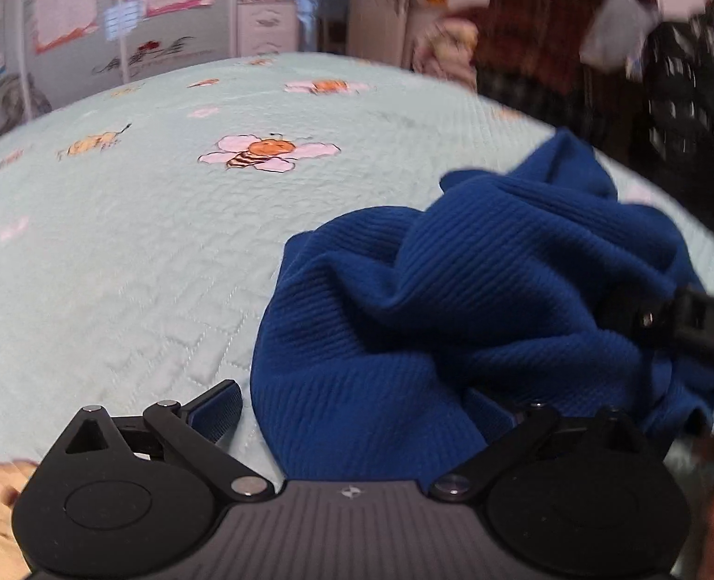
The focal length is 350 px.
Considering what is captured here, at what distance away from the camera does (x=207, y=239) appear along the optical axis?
0.208m

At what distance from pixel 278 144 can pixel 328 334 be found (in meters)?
0.285

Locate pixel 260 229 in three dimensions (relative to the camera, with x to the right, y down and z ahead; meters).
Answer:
(-0.062, -0.039, 0.217)

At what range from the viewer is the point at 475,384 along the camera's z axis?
0.119 metres

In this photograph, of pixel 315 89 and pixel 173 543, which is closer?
pixel 173 543

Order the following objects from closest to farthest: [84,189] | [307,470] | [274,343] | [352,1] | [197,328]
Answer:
[307,470], [274,343], [197,328], [84,189], [352,1]

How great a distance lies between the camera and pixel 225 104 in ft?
1.651

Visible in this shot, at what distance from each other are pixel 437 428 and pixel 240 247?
154mm

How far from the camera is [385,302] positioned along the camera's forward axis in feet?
0.389

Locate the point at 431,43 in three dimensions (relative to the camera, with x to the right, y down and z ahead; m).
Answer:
(0.326, -1.063, 1.191)

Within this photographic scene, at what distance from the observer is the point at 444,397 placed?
0.390ft

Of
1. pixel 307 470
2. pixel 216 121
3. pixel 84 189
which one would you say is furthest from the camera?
pixel 216 121

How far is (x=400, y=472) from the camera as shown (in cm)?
9.9

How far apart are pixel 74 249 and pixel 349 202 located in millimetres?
215

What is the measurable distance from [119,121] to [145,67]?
5.258 ft

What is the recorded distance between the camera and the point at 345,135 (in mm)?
369

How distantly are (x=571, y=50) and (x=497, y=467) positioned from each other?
900mm

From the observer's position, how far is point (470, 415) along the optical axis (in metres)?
0.116

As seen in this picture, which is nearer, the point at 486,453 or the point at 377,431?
the point at 486,453

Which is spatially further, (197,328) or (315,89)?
(315,89)

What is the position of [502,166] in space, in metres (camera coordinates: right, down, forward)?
(0.160, -0.136, 0.341)

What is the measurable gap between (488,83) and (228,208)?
0.800m

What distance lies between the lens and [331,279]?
129mm
